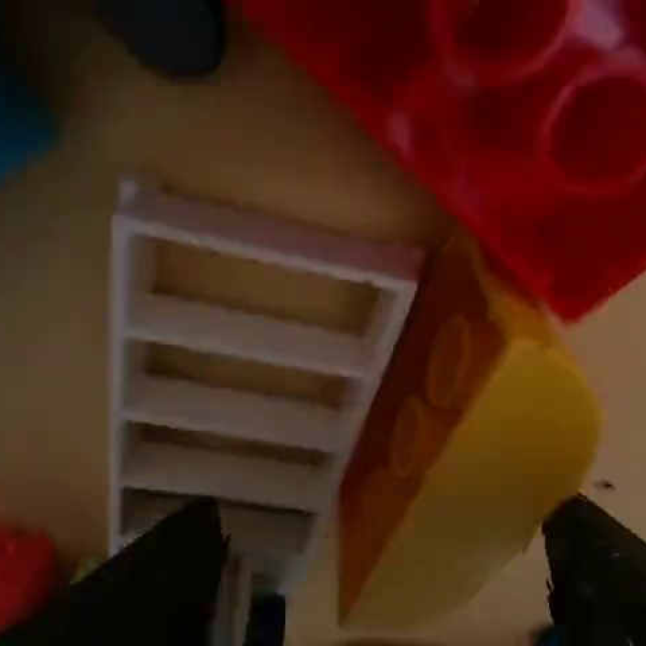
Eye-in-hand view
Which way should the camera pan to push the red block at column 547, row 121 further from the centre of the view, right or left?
left
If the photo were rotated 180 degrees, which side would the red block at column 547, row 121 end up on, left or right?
left
